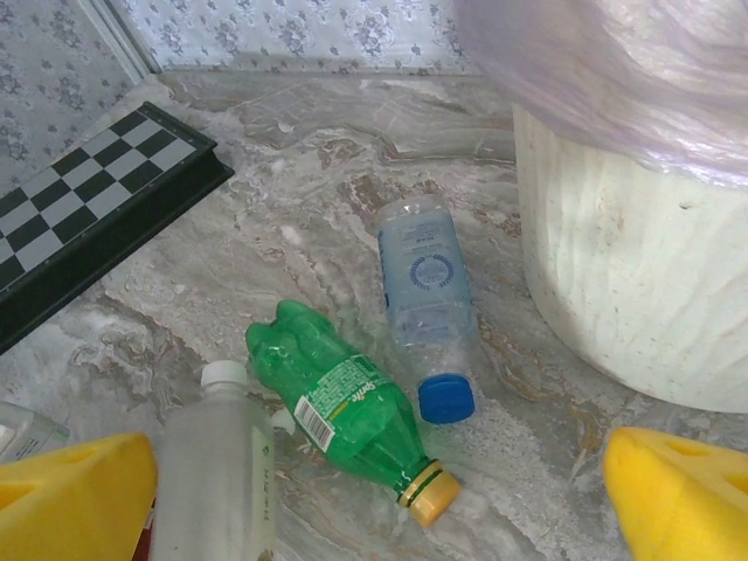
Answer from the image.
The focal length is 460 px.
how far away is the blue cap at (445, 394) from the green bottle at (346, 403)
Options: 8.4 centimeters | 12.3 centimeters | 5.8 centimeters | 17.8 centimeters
5.8 centimeters
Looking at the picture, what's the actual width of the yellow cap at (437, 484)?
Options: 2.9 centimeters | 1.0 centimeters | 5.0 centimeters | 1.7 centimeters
2.9 centimeters
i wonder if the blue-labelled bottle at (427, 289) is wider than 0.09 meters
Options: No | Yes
No
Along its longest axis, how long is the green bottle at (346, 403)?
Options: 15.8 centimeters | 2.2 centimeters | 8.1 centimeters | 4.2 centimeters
15.8 centimeters
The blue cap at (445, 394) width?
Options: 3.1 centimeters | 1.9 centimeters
3.1 centimeters
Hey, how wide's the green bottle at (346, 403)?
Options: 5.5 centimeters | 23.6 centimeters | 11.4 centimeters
5.5 centimeters
